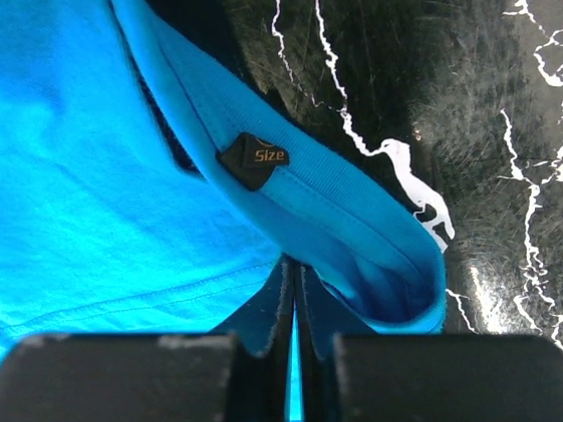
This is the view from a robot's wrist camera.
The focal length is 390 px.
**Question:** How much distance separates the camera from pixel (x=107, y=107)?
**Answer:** 11.9cm

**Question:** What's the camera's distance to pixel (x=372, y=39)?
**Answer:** 10.4cm

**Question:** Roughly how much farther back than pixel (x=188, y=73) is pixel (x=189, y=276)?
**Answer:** 4.9cm

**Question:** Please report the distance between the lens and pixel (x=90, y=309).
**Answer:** 17.7cm

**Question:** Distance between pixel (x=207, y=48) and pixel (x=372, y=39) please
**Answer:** 4.6cm

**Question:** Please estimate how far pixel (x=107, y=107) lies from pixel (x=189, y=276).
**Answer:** 7.1cm

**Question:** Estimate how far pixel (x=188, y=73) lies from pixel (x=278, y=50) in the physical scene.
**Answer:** 2.6cm

